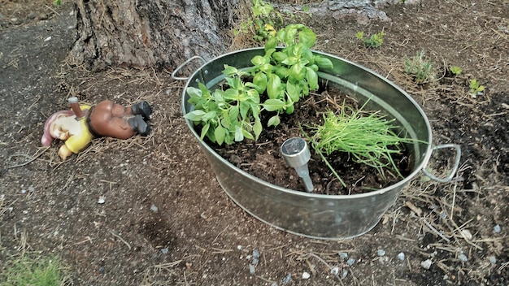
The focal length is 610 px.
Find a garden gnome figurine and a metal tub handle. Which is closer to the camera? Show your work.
Garden gnome figurine: pixel (94, 124), depth ≈ 159.2 cm
Metal tub handle: pixel (454, 166), depth ≈ 133.7 cm
Depths: 133.7 < 159.2
Closer to the camera: metal tub handle
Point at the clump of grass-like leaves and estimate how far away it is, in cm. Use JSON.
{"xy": [358, 138], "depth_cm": 144.0}
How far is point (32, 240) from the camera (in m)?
1.46
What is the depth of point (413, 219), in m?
1.49
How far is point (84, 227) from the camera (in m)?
1.48
